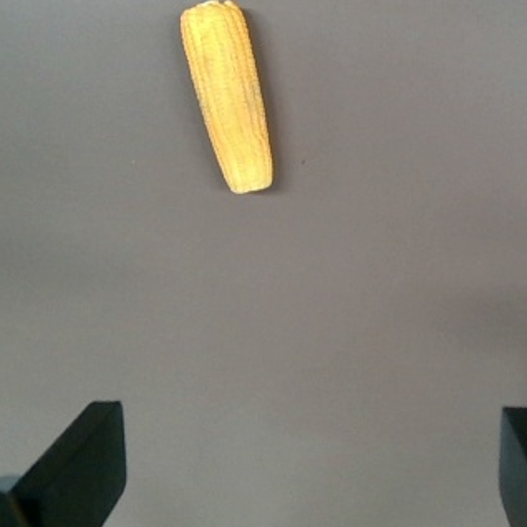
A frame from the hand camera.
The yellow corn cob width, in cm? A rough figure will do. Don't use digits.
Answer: Five centimetres.
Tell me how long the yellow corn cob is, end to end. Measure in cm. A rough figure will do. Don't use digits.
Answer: Fifteen centimetres.
